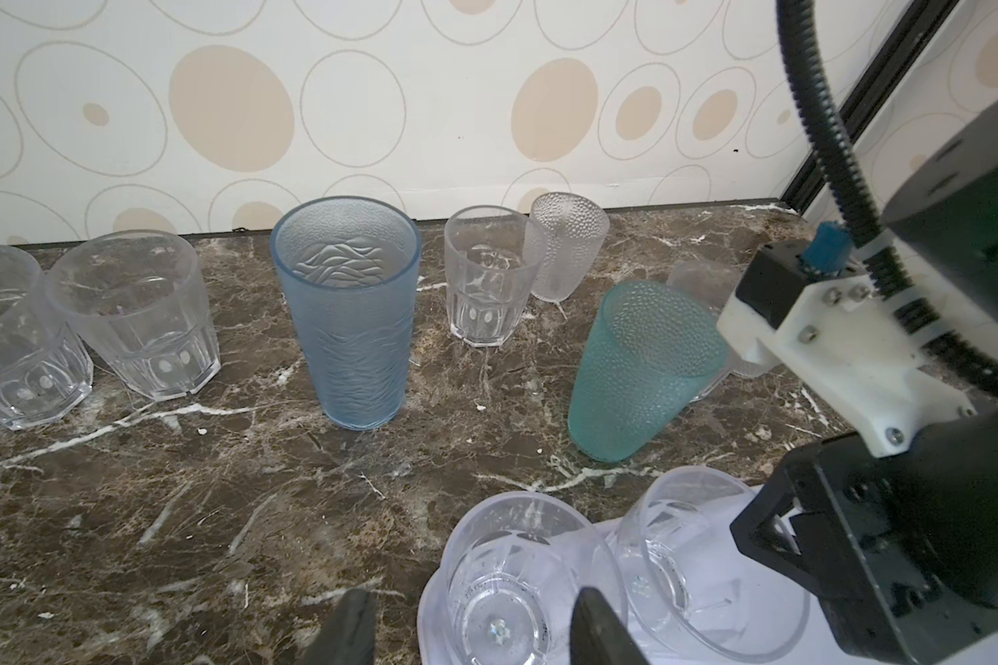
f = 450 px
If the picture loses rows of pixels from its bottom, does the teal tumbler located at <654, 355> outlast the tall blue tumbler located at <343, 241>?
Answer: no
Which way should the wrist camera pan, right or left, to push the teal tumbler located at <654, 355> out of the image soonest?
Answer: left
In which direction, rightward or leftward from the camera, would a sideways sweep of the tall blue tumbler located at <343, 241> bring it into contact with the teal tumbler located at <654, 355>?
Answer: rightward
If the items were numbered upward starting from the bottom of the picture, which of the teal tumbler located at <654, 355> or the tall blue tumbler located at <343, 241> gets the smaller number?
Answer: the teal tumbler
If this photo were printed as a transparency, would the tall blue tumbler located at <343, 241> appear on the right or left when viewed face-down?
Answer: right
